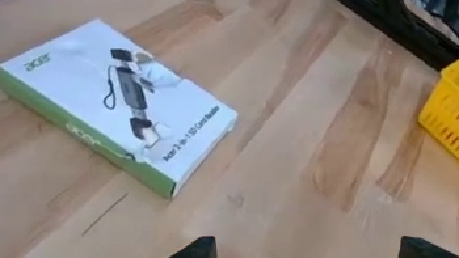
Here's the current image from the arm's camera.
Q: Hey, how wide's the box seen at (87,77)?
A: Roughly 11.4 cm
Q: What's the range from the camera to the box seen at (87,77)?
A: Roughly 24.6 cm
